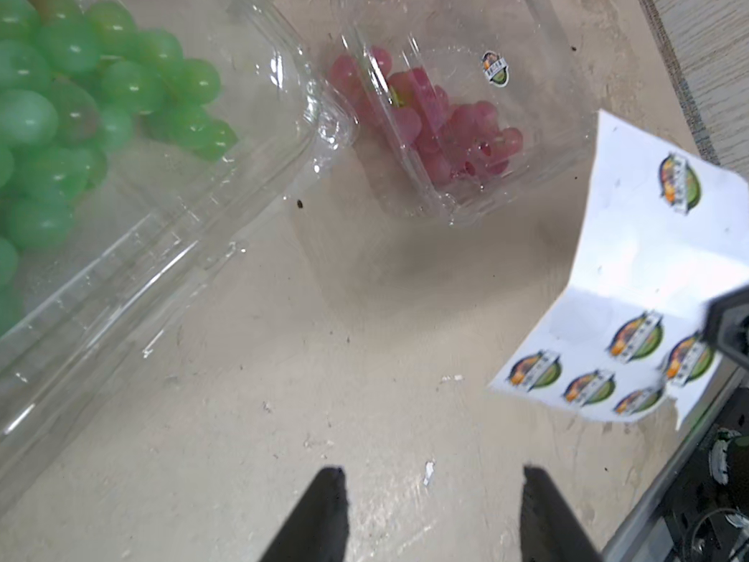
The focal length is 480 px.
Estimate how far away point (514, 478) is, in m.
0.290
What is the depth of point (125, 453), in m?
0.186
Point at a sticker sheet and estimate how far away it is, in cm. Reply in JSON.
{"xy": [615, 352], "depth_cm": 17.8}
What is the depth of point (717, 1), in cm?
62.5
